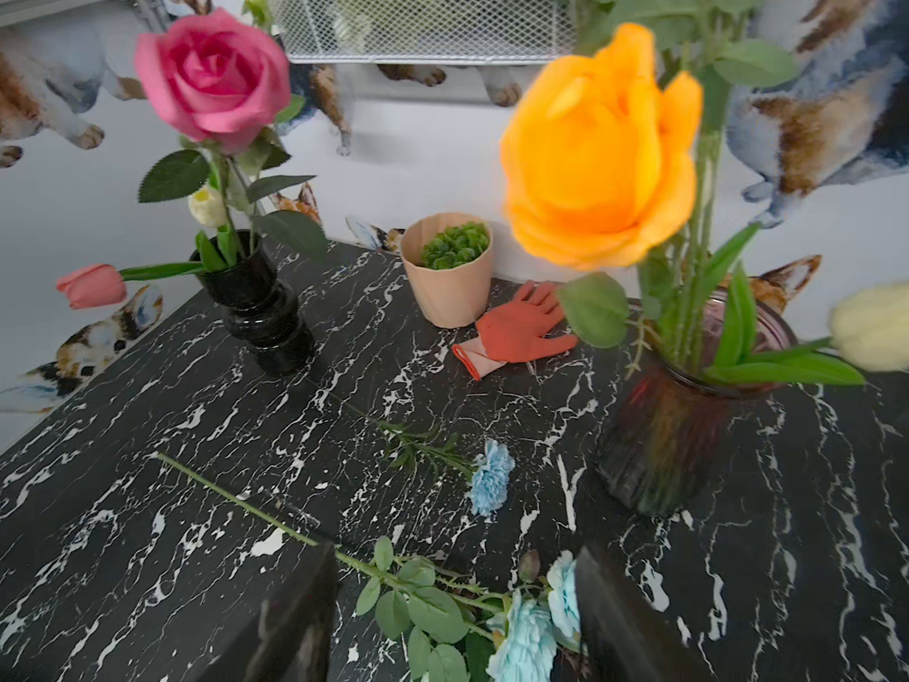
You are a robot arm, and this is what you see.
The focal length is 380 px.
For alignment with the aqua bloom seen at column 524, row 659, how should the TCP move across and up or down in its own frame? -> 1.9 in right; 9.4 in down.
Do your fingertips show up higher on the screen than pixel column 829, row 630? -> Yes.
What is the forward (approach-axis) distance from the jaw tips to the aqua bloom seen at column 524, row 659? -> Around 3.8 in.
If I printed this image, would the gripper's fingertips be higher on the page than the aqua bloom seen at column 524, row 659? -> Yes.
